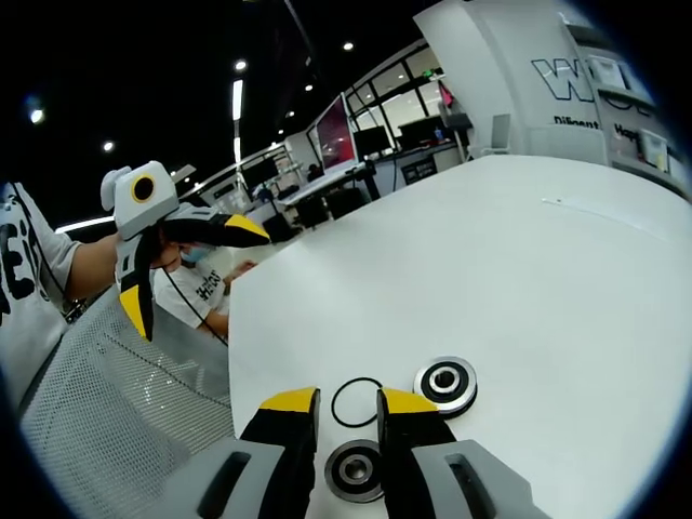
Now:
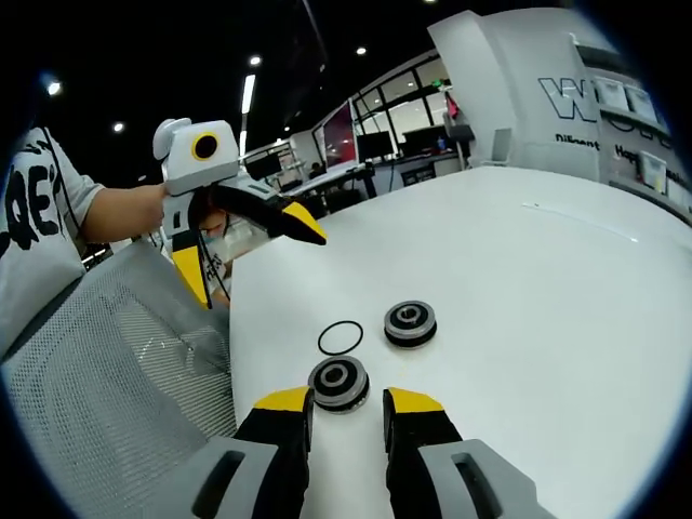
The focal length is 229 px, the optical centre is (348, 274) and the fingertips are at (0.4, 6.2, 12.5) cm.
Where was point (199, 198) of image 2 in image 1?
[147, 238]
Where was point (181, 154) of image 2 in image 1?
[123, 201]
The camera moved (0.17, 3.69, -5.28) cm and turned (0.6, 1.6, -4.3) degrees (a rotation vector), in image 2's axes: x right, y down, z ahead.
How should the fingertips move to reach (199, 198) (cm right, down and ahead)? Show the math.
Match in image 1: (147, 238)
Lens distortion: too large to triangulate
Depth ≈ 18.7 cm
Right of the camera ≈ -15.1 cm
Down from the camera ≈ -7.7 cm
From the fingertips = (right, down, depth) - fingertips = (-15.1, -7.7, 18.7) - (0.4, 6.2, 12.5) = (-15.5, -13.9, 6.2) cm
Between the fingers? no
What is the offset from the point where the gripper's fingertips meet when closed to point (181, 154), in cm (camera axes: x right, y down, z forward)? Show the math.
Match in image 1: (123, 201)
Lens distortion: too large to triangulate
Depth ≈ 13.9 cm
Right of the camera ≈ -14.6 cm
Down from the camera ≈ -10.5 cm
From the fingertips = (right, down, depth) - fingertips = (-14.6, -10.5, 13.9) - (0.4, 6.2, 12.5) = (-15.0, -16.7, 1.4) cm
Between the fingers? no
